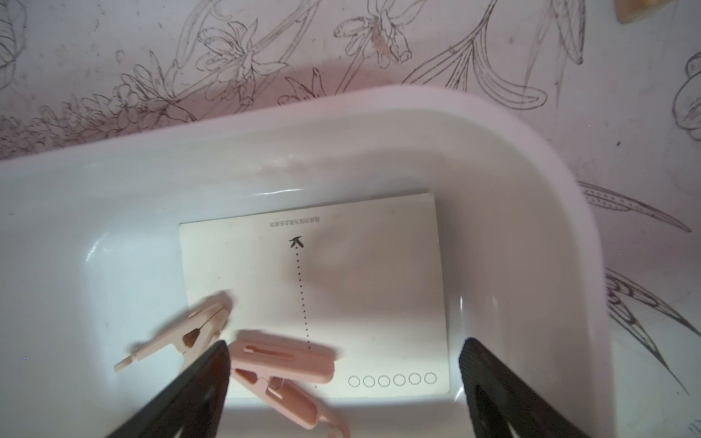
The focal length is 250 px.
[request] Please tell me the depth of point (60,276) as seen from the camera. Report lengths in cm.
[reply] 13.9 centimeters
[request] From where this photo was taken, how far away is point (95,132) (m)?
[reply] 0.150 meters
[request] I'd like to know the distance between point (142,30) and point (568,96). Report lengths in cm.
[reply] 22.8 centimeters
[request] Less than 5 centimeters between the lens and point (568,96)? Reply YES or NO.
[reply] NO
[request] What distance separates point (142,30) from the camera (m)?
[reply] 0.142 meters
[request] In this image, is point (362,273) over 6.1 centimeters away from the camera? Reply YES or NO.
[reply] YES
